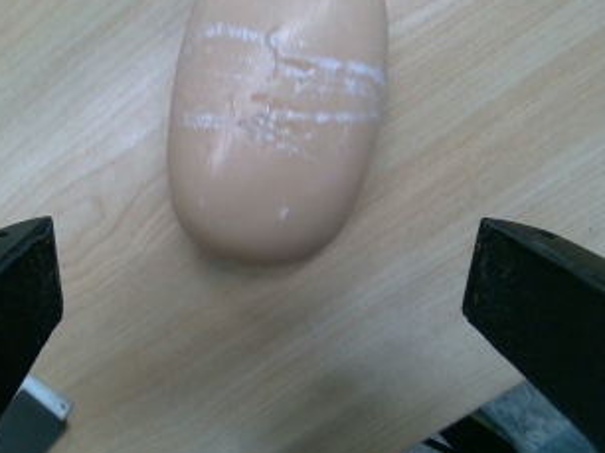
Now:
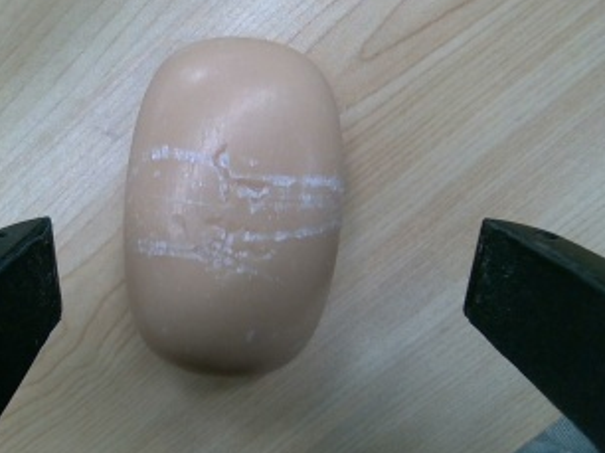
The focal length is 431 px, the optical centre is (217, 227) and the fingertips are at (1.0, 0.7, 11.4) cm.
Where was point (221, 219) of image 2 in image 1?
[267, 96]
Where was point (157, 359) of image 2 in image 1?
[188, 248]
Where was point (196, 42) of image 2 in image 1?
out of view
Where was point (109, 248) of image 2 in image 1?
[154, 135]
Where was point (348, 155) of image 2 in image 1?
[392, 66]
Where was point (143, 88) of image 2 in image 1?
out of view
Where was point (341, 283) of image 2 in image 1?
[372, 192]
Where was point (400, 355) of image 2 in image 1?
[423, 269]
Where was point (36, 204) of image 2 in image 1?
[86, 95]
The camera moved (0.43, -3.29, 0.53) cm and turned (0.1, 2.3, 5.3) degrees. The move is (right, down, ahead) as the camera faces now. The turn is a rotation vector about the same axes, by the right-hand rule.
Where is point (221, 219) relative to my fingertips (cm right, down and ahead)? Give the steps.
Match in image 1: (267, 96)
Lens distortion: small
With the camera's turn undone = (267, 96) rotated by (-0.1, -2.3, -5.3) degrees = (237, 94)
Parallax in y = 94 - 219 = -125 px
Pixels from centre = 94 - 227 = -133 px
Depth = (focal length * move down - pixels from centre * move ahead) / parallax = (431 * (-3.29) - (-133) * 0.53) / (-125) = (-1417.99 - (-70.49)) / (-125) = -1347.5 / (-125) = 10.8 cm
Right of the camera = (x - centre x) * depth / focal length = (221 - 217) * 10.8 / 431 = 0.1 cm
Down from the camera = (y - centre y) * depth / focal length = (219 - 227) * 10.8 / 431 = -0.2 cm
Offset = (right, down, depth) - fingertips = (0.1, -0.2, 10.8) - (1.0, 0.7, 11.4) = (-0.9, -0.9, -0.6) cm
Between the fingers? maybe
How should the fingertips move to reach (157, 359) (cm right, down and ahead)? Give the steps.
Match in image 1: (188, 248)
Lens distortion: small
With the camera's turn undone = (188, 248) rotated by (-0.1, -2.3, -5.3) degrees = (173, 252)
Parallax in y = 252 - 359 = -107 px
Pixels from centre = 252 - 227 = 25 px
Depth = (focal length * move down - pixels from centre * move ahead) / parallax = (431 * (-3.29) - 25 * 0.53) / (-107) = (-1417.99 - 13.25) / (-107) = -1431.24 / (-107) = 13.4 cm
Right of the camera = (x - centre x) * depth / focal length = (157 - 217) * 13.4 / 431 = -1.9 cm
Down from the camera = (y - centre y) * depth / focal length = (359 - 227) * 13.4 / 431 = 4.1 cm
Offset = (right, down, depth) - fingertips = (-1.9, 4.1, 13.4) - (1.0, 0.7, 11.4) = (-2.9, 3.4, 2.0) cm
Between the fingers? no
